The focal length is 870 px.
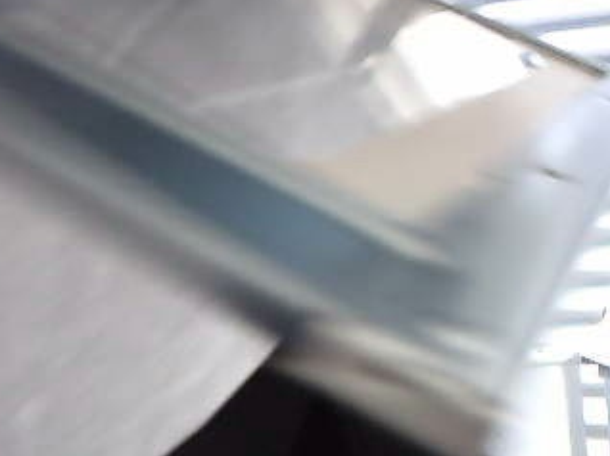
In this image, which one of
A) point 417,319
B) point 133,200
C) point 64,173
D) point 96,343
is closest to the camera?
point 417,319

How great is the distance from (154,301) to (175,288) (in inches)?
0.58

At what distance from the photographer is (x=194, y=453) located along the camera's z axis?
0.092 metres

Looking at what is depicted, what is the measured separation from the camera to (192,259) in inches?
5.51

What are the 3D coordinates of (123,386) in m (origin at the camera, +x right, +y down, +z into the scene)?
(-0.066, 0.058, 0.325)

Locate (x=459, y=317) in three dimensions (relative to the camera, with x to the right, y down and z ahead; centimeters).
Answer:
(2.3, 1.4, 13.3)

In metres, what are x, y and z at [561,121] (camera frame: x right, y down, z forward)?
(0.065, -0.027, 0.218)

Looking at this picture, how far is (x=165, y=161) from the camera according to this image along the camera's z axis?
0.174 meters

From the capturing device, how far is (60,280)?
0.963 feet

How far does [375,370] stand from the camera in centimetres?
11.2

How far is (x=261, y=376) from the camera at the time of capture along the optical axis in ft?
0.363

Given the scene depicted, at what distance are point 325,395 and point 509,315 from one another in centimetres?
4.2

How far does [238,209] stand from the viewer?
0.505 feet

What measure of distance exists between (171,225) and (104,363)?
0.178 metres

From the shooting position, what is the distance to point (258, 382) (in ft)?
0.356

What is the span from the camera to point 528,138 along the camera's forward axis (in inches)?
8.00

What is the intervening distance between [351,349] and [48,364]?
0.196 meters

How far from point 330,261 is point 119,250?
19.6 cm

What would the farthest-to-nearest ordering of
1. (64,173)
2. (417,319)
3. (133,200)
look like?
(64,173)
(133,200)
(417,319)

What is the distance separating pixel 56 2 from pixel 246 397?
0.217m

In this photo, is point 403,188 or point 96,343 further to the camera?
point 96,343

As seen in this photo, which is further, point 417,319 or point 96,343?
point 96,343
